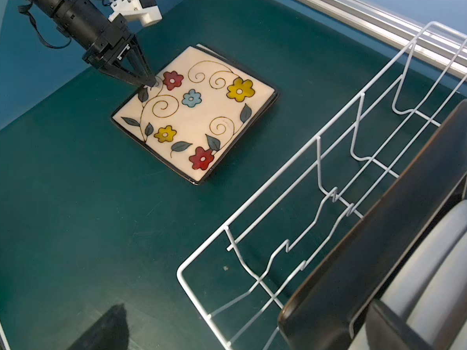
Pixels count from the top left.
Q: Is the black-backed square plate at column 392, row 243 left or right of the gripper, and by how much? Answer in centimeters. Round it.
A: right 10 centimeters
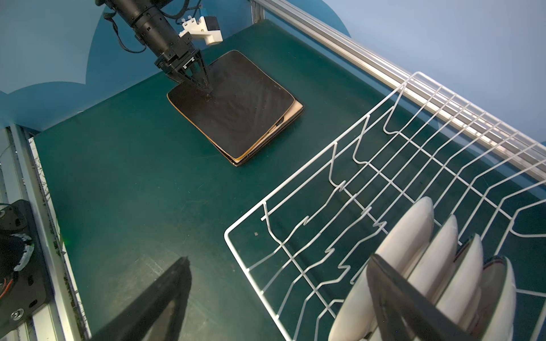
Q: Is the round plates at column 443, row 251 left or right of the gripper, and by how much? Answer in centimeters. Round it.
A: right 15 centimeters
